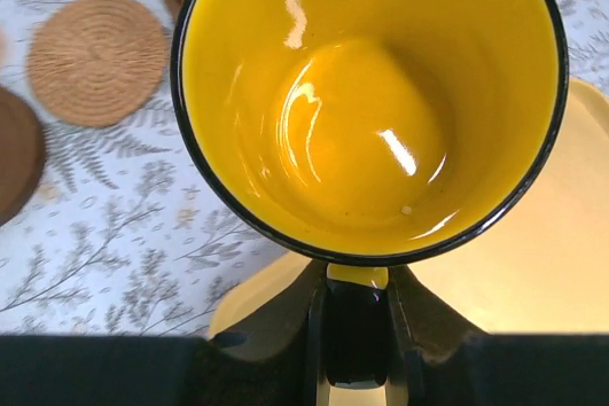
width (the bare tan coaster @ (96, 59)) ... 9.7 cm
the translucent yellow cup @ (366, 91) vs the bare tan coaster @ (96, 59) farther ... the bare tan coaster
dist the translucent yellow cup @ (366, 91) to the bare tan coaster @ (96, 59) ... 25.7 cm
